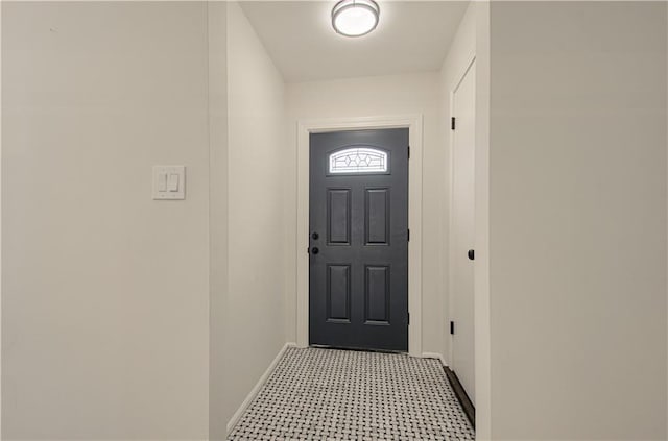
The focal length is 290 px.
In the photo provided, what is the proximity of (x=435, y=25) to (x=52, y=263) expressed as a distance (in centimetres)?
233

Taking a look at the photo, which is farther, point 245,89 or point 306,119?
point 306,119

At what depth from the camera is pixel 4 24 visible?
3.44 ft

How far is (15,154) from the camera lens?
1047mm

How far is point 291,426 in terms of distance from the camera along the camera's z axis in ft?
5.18

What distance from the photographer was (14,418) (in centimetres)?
107

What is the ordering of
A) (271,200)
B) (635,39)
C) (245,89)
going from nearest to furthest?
(635,39)
(245,89)
(271,200)

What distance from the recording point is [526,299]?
97 centimetres

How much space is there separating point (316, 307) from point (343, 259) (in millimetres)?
507

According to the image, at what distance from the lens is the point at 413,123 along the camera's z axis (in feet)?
8.01

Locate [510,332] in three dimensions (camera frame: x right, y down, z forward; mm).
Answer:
(592, 374, 971)

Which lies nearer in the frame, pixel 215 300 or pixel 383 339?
pixel 215 300

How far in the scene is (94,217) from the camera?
101 cm

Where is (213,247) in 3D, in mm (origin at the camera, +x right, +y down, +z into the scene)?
(-404, 91, 972)

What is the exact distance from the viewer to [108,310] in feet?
3.32

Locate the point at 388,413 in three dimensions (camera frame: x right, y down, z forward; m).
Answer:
(0.32, 1.12, 1.68)

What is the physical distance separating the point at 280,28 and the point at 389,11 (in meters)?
0.71

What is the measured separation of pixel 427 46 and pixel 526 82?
54.3 inches

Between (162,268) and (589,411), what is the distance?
1.51m

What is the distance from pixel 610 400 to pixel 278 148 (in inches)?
93.2

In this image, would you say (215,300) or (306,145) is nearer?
(215,300)

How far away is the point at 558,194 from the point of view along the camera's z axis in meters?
0.96

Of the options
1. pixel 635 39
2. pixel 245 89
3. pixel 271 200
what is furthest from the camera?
pixel 271 200
